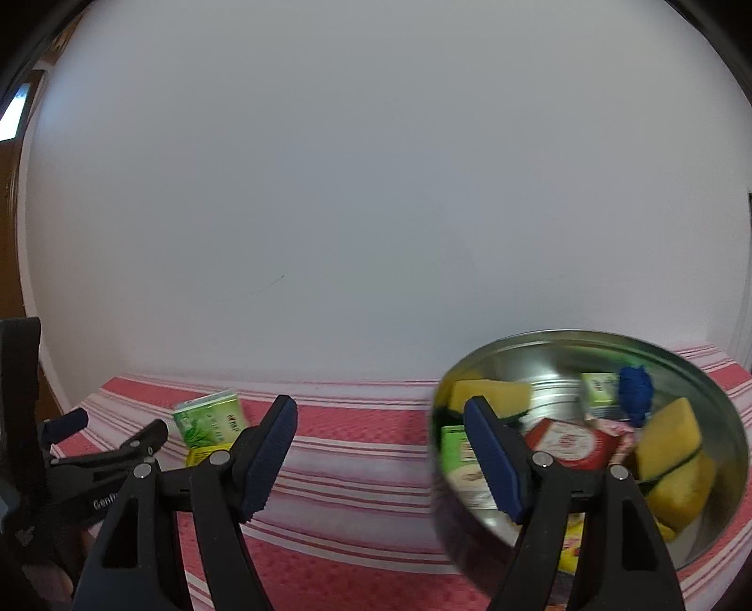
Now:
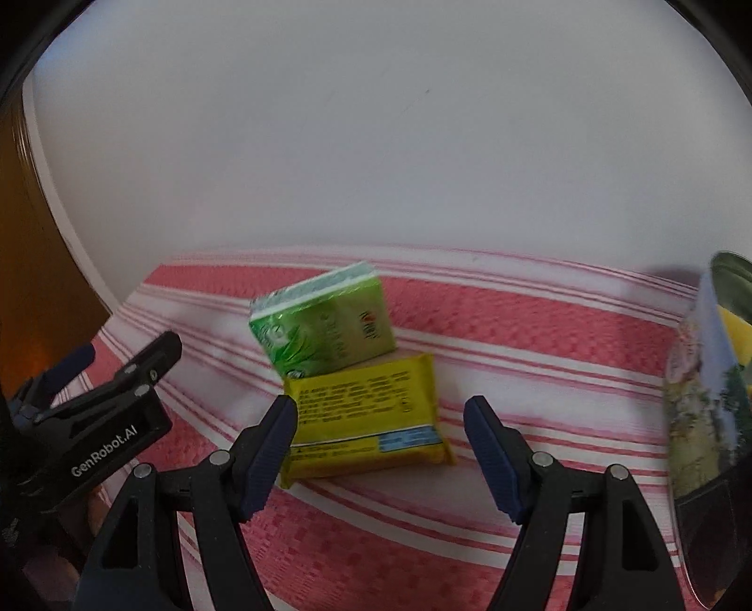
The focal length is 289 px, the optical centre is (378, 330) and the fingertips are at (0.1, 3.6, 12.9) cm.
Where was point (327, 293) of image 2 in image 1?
[211, 403]
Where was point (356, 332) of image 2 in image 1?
[227, 426]
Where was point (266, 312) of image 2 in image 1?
[181, 410]
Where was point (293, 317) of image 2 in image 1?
[194, 413]
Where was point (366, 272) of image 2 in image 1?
[231, 394]
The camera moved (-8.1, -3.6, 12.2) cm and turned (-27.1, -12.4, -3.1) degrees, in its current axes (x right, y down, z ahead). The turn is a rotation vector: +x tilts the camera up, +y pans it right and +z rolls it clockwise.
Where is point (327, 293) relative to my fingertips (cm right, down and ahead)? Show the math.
Match in image 1: (211, 403)
Lens distortion: too large to triangulate
Depth by eye ~ 16.6 cm
Right of the camera = (x - centre x) * depth / focal length = (327 - 378) * 16.6 / 289 = -2.9 cm
Down from the camera = (y - centre y) * depth / focal length = (293 - 330) * 16.6 / 289 = -2.1 cm
From the fingertips = (right, down, depth) - fingertips = (-2.9, -2.1, 16.6) - (0.1, 3.6, 12.9) = (-3.0, -5.7, 3.7) cm
Would the fingertips close on that exact spot? no
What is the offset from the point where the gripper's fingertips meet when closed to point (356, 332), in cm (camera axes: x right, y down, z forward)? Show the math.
Match in image 1: (227, 426)
Lens distortion: too large to triangulate
Depth by eye ~ 18.4 cm
Right of the camera = (x - centre x) * depth / focal length = (356 - 378) * 18.4 / 289 = -1.4 cm
Down from the camera = (y - centre y) * depth / focal length = (332 - 330) * 18.4 / 289 = 0.1 cm
From the fingertips = (right, down, depth) - fingertips = (-1.4, 0.1, 18.4) - (0.1, 3.6, 12.9) = (-1.5, -3.5, 5.5) cm
Would the fingertips close on that exact spot? no
